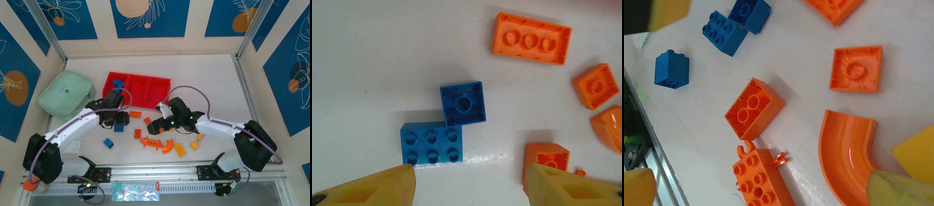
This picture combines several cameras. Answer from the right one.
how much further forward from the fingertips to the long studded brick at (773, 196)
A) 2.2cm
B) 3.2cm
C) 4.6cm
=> C)
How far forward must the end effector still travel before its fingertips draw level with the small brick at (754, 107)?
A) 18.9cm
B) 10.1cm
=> B)
